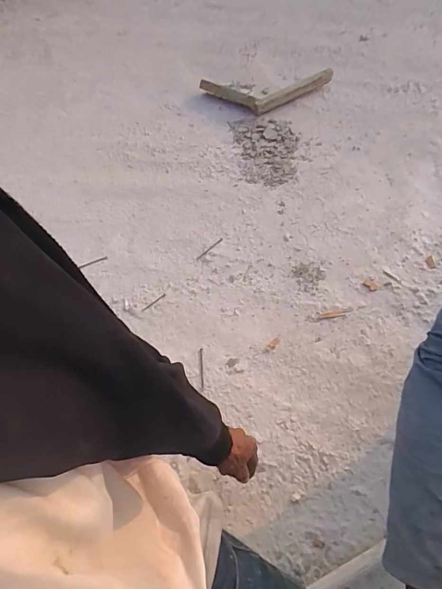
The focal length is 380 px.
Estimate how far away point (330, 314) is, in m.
0.96
